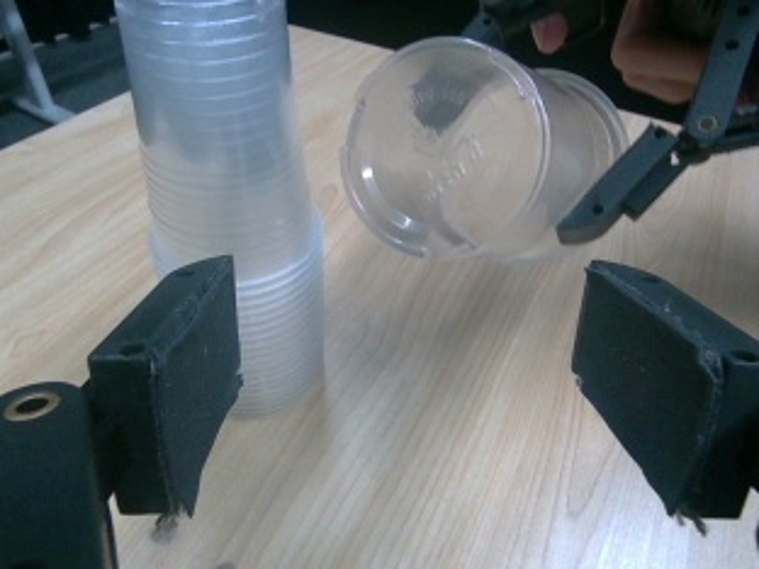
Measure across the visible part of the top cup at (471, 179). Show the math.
Actual size ~ 4.5 cm
Edge pixels: (445, 257), (512, 59)
Apparent size = sqrt((512 - 445)**2 + (257 - 59)**2) = 209 px
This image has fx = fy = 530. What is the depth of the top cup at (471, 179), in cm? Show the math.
Distance from the camera = focal length * actual size / apparent size = 530 * 4.5 / 209 = 11.4 cm
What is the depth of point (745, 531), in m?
0.23
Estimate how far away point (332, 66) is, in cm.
57.0
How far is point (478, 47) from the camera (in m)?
0.11
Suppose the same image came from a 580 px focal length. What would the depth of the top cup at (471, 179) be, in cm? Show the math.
Distance from the camera = focal length * actual size / apparent size = 580 * 4.5 / 209 = 12.5 cm
